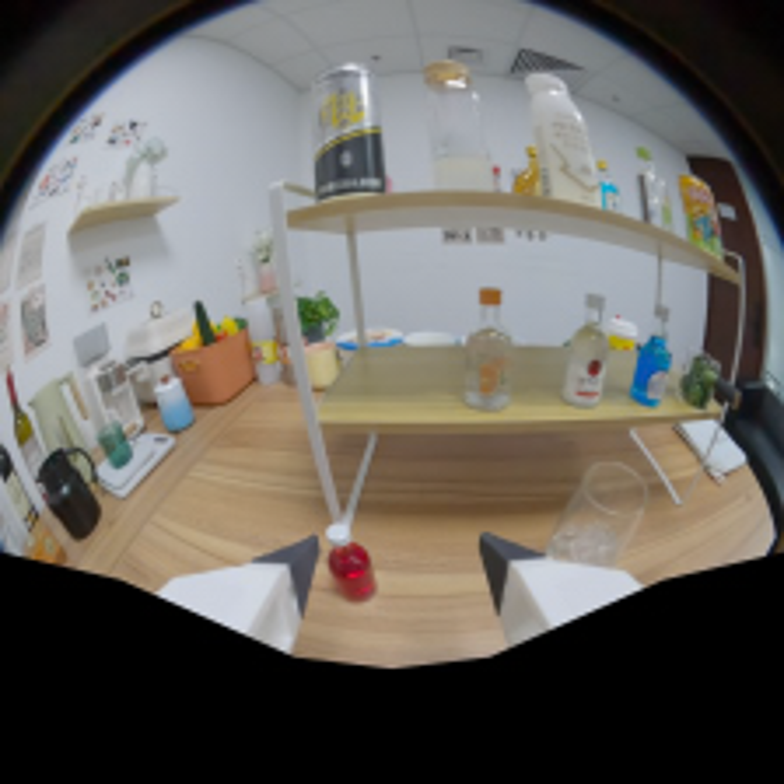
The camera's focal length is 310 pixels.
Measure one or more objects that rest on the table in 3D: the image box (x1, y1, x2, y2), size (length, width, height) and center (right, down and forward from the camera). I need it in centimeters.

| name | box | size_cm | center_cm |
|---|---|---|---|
| small red bottle | [329, 528, 374, 602] | [3.5, 2.3, 9.7] | [-3.4, 15.6, 22.9] |

